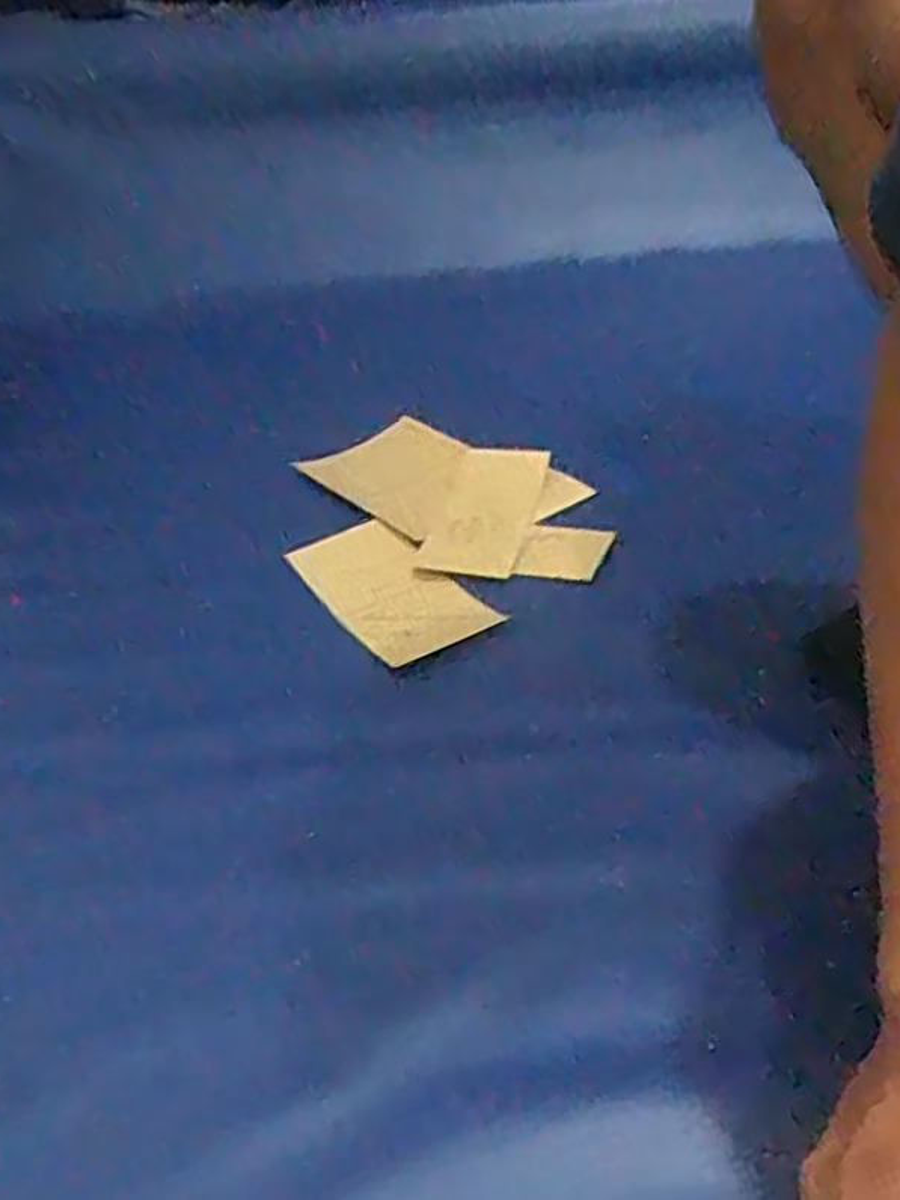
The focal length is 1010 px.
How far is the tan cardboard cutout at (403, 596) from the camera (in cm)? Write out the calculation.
Endpoints: (285, 556), (505, 620)
Real size ≈ 16.0 cm
Size in the image = √((505 - 285)² + (620 - 556)²) = 229 px
Distance from the camera = focal length × real size / size in the image = 1010 × 16.0 / 229 = 70.6 cm
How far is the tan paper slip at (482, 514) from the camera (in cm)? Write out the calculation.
Endpoints: (514, 449), (461, 576)
Real size ≈ 10.6 cm
Size in the image = √((514 - 461)² + (576 - 449)²) = 138 px
Distance from the camera = focal length × real size / size in the image = 1010 × 10.6 / 138 = 77.6 cm
